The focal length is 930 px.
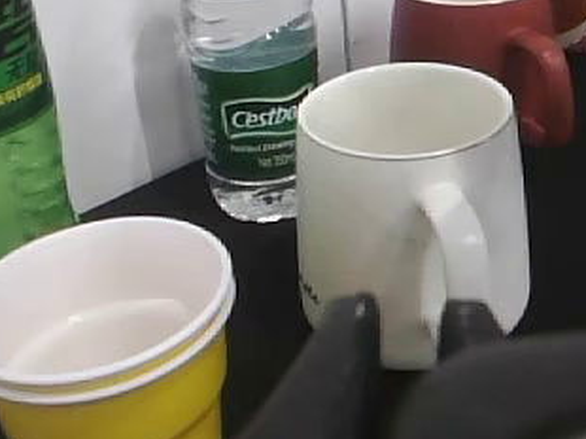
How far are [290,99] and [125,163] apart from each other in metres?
0.106

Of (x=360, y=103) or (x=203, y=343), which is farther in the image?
(x=360, y=103)

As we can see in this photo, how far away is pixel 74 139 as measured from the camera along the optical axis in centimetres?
45.1

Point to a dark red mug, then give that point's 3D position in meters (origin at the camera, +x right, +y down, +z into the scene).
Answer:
[481, 36], at (0.091, -0.088, 0.439)

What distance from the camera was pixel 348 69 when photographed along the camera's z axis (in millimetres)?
563

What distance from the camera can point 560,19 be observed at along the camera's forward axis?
0.557 metres

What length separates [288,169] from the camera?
1.392 ft

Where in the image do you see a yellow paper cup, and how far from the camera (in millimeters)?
[112,392], 235 millimeters

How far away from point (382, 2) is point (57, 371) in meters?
0.380

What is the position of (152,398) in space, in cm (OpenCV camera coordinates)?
(-3.4, 4.3, 24.2)

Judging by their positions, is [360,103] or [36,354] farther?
[360,103]

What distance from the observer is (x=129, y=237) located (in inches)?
11.31

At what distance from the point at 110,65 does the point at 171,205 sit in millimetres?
73

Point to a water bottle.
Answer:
(242, 52)

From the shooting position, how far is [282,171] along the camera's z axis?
42.4cm

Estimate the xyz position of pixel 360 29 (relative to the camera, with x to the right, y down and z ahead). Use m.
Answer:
(0.041, -0.117, 0.563)

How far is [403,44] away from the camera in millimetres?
466

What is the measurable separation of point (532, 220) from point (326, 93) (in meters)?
0.120

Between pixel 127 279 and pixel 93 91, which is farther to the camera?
pixel 93 91

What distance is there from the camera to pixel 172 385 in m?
0.243
